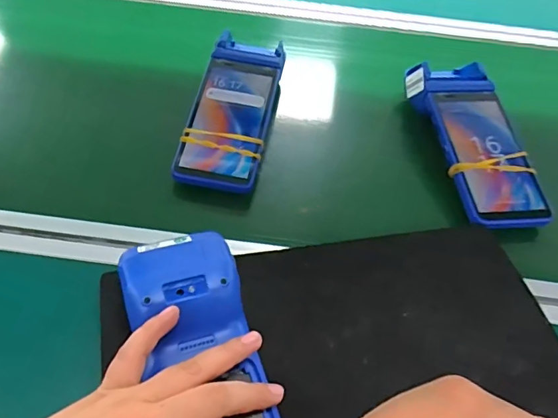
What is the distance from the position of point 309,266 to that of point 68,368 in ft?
0.691

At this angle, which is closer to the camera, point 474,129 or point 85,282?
point 85,282

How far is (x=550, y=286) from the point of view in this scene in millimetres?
416

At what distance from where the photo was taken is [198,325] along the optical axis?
1.090 feet

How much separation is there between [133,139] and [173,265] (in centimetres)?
153.4

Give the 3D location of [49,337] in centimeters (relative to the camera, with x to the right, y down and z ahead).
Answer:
(-18.5, 10.3, 37.8)

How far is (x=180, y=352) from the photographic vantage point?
0.330 m

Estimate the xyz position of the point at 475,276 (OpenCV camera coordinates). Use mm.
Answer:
(169, 58, 430)

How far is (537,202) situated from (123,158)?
146.0 cm

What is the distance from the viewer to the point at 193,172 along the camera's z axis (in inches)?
18.60

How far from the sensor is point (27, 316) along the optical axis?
0.378 meters

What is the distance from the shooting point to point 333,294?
39.8 cm

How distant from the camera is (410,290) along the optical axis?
0.405 meters

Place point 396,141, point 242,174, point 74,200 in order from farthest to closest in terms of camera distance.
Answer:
point 74,200 > point 396,141 > point 242,174

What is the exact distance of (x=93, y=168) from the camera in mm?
1658

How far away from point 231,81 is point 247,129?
67mm

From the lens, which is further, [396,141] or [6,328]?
[396,141]

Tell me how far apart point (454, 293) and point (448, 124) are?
0.193m

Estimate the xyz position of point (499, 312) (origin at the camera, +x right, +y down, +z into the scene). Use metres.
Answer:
(0.178, 0.084, 0.405)

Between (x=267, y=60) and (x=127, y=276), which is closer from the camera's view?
(x=127, y=276)

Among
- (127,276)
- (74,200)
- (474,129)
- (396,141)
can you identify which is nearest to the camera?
(127,276)

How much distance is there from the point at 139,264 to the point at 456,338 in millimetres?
250

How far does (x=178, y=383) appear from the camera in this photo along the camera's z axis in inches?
11.42
